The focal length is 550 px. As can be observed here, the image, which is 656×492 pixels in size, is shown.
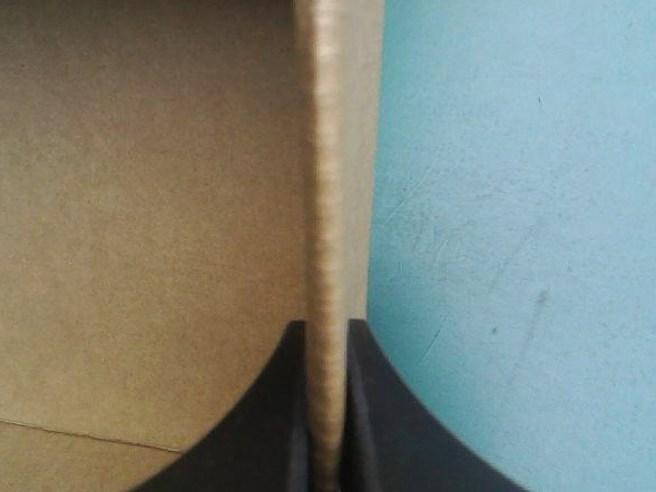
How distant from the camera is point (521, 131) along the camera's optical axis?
39.7 centimetres

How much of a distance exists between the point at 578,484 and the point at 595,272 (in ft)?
0.43

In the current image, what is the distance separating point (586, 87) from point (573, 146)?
0.153ft

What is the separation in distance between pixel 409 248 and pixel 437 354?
7.4cm

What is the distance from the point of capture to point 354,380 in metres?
0.09

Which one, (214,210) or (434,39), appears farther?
(434,39)

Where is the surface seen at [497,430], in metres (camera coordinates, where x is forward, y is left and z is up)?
(0.358, -0.107, -0.116)

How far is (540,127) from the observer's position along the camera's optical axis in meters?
0.40

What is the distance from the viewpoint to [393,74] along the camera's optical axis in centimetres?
42.5

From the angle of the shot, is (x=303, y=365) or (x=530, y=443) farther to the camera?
(x=530, y=443)

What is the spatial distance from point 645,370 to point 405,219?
0.576 ft

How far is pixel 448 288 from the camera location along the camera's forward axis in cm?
38.2

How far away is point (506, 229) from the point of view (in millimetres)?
384

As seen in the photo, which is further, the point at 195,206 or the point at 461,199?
the point at 461,199

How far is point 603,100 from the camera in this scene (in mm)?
391

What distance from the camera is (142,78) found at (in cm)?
17.2

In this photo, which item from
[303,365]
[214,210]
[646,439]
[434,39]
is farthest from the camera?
[434,39]

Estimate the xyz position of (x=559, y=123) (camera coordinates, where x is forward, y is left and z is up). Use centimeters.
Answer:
(39.4, -16.5, 8.8)

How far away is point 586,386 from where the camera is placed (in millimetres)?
354

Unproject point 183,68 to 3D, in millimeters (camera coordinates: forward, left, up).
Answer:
(169, 45, 56)

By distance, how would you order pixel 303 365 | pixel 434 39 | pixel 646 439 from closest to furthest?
pixel 303 365, pixel 646 439, pixel 434 39

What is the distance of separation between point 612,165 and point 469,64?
0.12 m

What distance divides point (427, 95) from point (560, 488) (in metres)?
0.28
